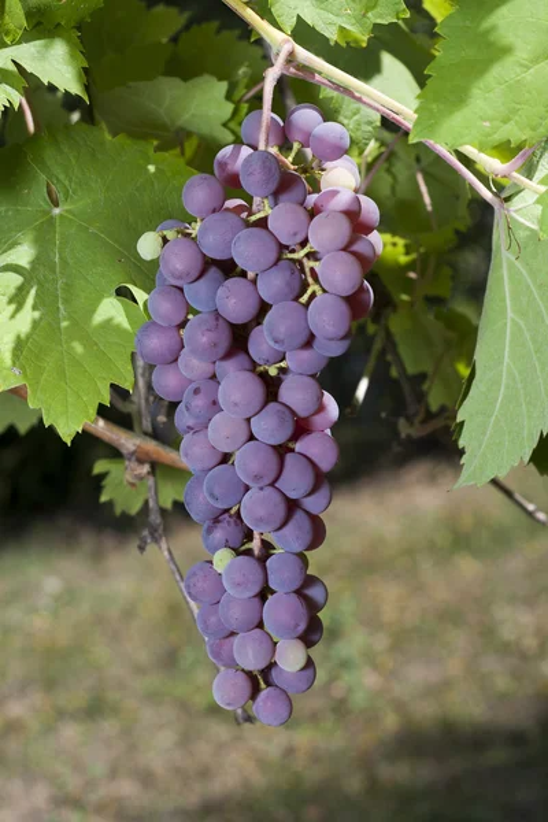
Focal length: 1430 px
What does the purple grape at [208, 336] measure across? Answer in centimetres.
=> Probably around 1.7cm.
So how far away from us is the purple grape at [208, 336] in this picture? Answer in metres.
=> Around 0.483m.
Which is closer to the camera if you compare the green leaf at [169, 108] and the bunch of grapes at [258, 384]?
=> The bunch of grapes, by the look of it.
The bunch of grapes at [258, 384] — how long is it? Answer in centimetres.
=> Best guess, 21.0cm.
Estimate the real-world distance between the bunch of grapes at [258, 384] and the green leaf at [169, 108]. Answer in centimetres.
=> 20.9cm or so.
